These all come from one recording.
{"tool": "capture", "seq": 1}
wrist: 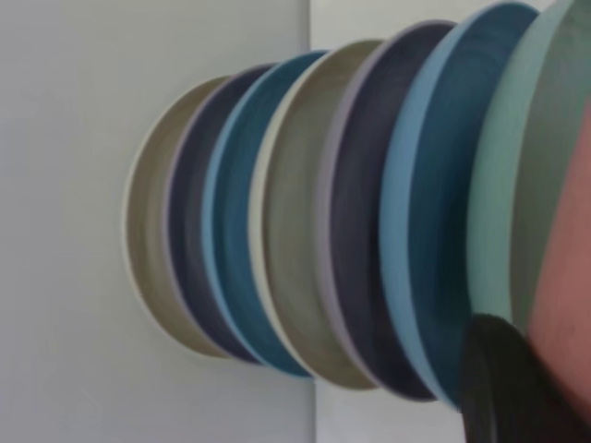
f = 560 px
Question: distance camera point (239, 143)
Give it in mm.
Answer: 290 millimetres.

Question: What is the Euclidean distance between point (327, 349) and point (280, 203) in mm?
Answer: 77 millimetres.

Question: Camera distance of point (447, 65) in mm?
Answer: 220 millimetres.

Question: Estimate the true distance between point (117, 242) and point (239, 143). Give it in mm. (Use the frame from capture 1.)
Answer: 123 millimetres.

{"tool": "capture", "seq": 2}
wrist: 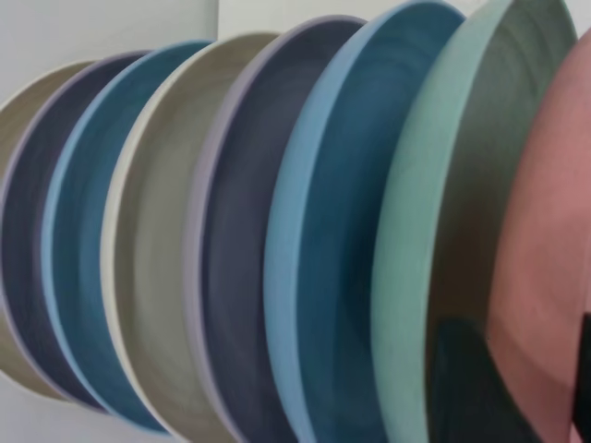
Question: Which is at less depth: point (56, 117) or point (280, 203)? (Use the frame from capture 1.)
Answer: Point (280, 203).

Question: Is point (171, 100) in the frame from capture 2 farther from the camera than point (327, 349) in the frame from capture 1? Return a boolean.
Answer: False

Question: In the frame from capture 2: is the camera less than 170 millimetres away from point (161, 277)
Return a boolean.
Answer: False

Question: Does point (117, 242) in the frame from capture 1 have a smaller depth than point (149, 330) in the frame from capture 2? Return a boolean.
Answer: False

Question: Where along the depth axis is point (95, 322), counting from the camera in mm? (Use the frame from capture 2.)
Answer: 233 millimetres.

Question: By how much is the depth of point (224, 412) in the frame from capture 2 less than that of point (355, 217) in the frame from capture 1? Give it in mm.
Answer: 49 millimetres.

